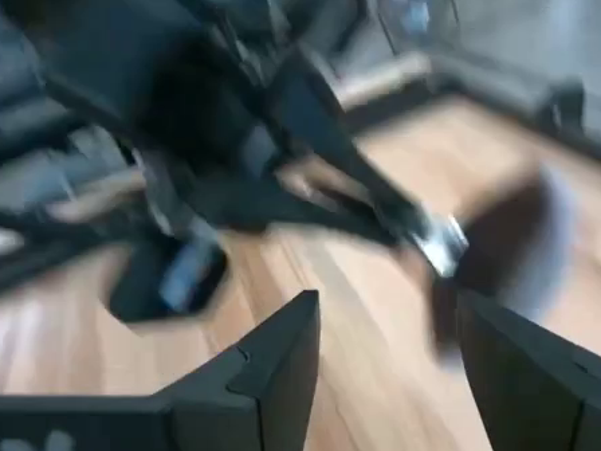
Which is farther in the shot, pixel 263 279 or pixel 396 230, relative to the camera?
pixel 263 279

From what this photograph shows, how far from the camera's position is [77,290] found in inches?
19.24

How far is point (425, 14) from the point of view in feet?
10.142

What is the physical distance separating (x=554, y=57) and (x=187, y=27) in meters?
2.904

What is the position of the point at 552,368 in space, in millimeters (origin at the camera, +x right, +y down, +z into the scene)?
(38, 22, 62)

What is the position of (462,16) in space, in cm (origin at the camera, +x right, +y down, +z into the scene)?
(126.6, -163.3, 329.7)

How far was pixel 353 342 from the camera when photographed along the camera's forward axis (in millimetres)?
331

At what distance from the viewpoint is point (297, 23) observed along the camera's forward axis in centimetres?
20.2

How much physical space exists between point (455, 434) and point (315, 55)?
23.2cm

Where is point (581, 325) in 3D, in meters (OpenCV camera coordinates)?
(0.195, 0.070, 0.282)

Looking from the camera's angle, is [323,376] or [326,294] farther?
[326,294]

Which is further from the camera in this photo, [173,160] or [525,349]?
[173,160]

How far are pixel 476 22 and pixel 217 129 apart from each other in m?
3.553

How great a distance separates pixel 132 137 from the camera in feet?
0.560

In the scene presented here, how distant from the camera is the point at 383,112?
57.7 cm

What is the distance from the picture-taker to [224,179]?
7.43 inches

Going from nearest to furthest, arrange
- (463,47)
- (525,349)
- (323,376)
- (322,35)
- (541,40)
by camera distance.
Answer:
(525,349), (322,35), (323,376), (541,40), (463,47)

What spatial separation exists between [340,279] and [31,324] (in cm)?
31.9

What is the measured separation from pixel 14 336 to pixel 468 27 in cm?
343.5

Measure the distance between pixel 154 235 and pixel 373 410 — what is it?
0.187 meters

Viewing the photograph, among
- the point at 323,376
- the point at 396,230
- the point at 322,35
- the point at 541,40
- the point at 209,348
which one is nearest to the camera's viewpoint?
the point at 396,230

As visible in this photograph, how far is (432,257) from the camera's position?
0.548ft

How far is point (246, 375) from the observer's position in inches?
2.57
